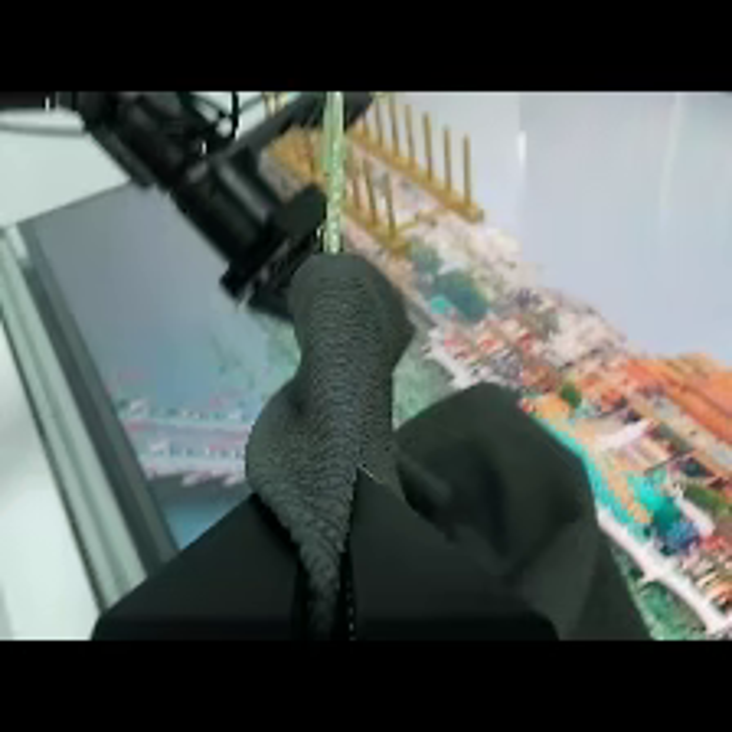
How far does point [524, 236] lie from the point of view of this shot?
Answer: 0.908 m
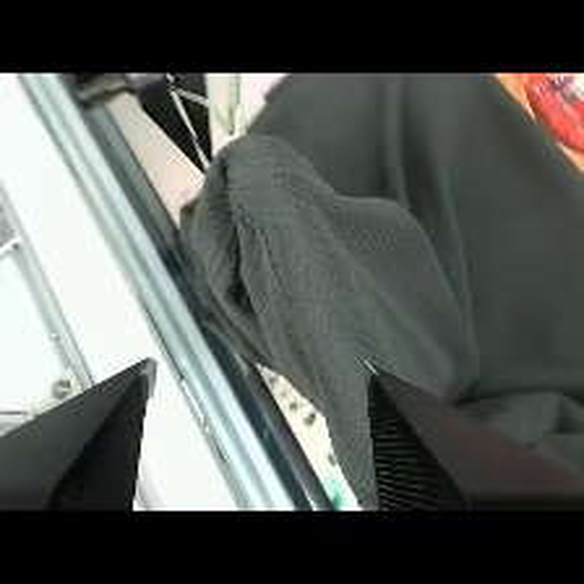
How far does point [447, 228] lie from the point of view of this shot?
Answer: 0.473 m
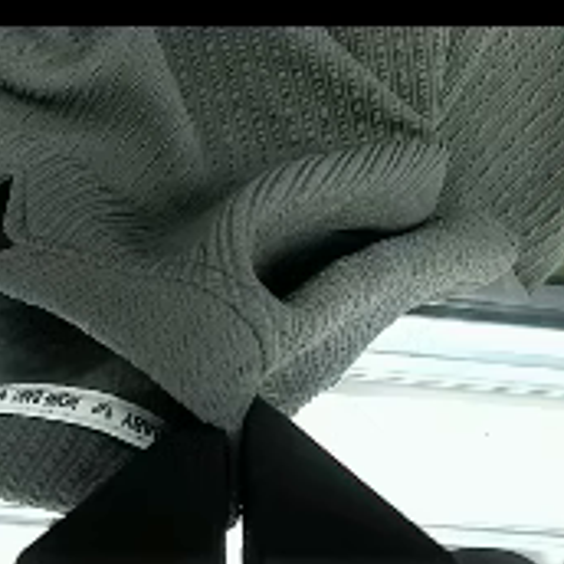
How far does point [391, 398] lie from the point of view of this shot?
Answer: 0.376 m
